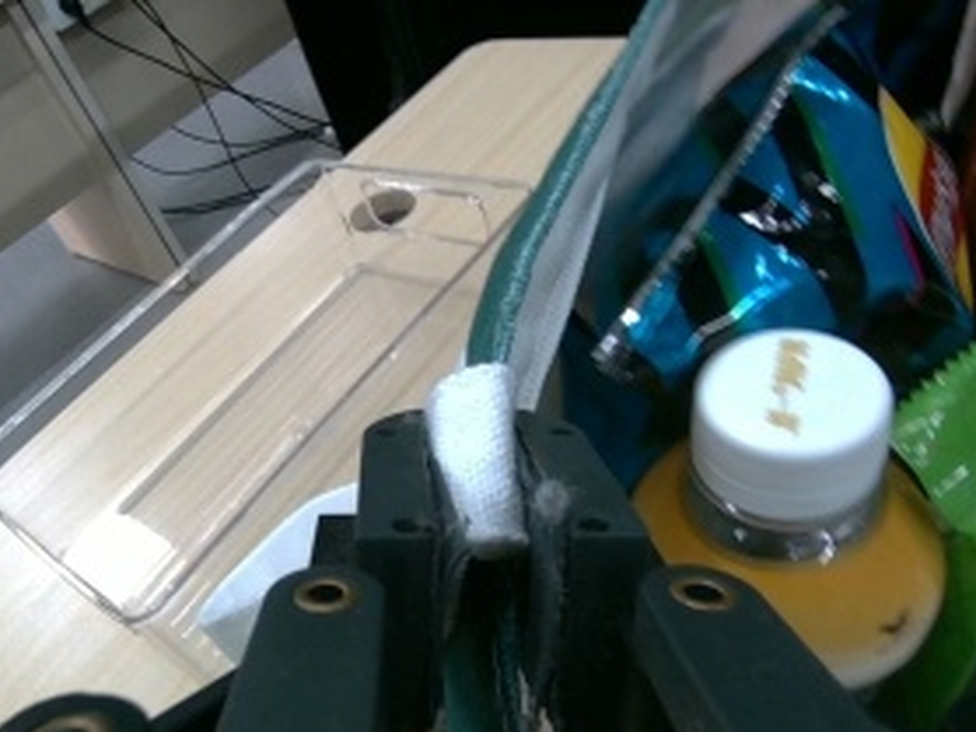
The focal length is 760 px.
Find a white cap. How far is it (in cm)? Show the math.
Location: (795, 401)
Endpoints: (781, 518), (800, 330)
Span in pixels = √((800 - 781)² + (518 - 330)²) = 189 px
Physical span ≈ 3.2 cm
Distance = focal length · physical span / span in pixels = 760 · 3.2 / 189 = 12.9 cm
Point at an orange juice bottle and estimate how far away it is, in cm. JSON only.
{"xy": [778, 499], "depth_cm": 12.6}
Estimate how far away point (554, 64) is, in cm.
61.4
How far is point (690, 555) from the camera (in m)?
0.14
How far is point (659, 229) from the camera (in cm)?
15.4
